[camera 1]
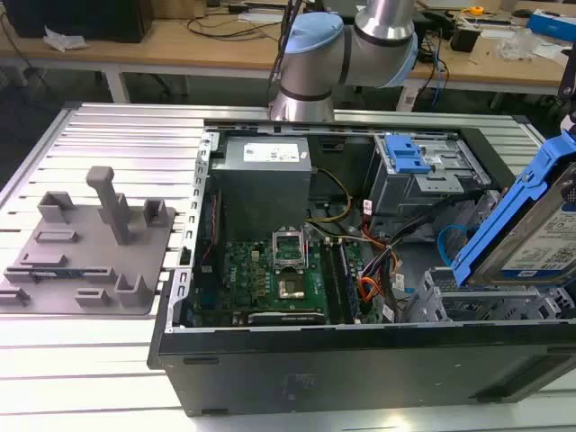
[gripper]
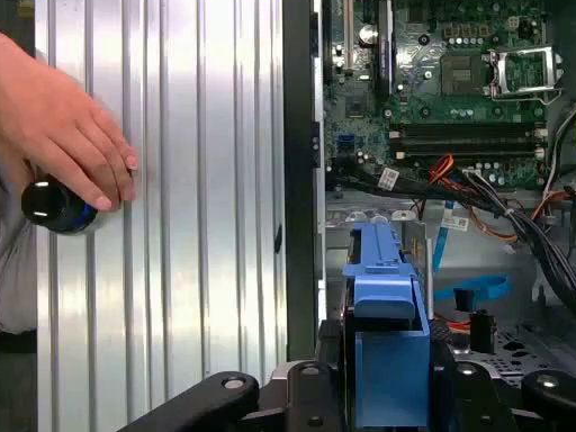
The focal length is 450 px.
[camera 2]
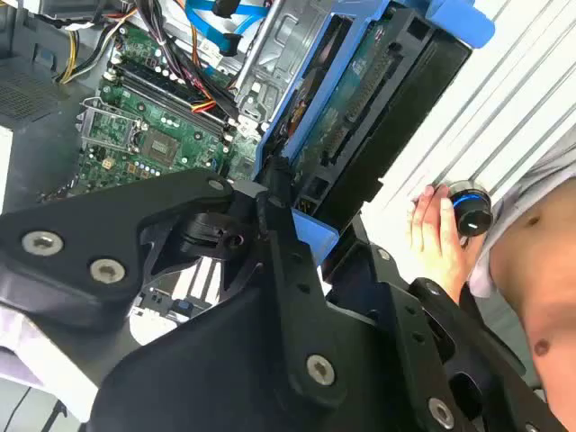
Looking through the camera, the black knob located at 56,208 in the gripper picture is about 16.3 inches away.
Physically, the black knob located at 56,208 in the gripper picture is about 2.5 inches in length.
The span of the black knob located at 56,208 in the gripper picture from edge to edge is 1.6 inches.
